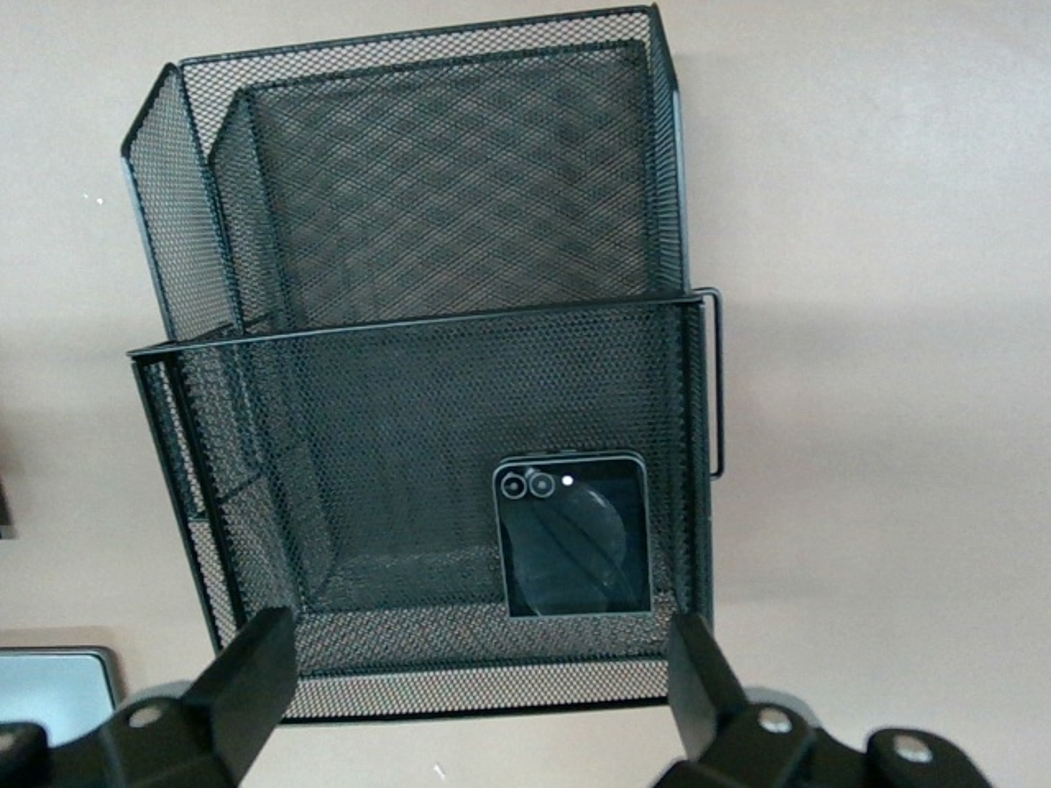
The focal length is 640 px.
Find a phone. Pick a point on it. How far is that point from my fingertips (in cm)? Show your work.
Where the fingertips would meet: pixel (487, 627), depth: about 16.4 cm
Phone: pixel (570, 508), depth: about 29.8 cm
Ahead = object depth - fingertip depth = 29.8 - 16.4 = 13.4 cm
Right of the fingertips: about 3.0 cm
Down from the fingertips: about -0.8 cm
Straight-line distance = sqrt(ahead^2 + right^2 + down^2) = sqrt(13.4^2 + 3.0^2 + (-0.8)^2) = 13.8 cm
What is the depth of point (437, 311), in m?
0.42
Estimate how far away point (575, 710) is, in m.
0.31
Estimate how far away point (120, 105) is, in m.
0.39
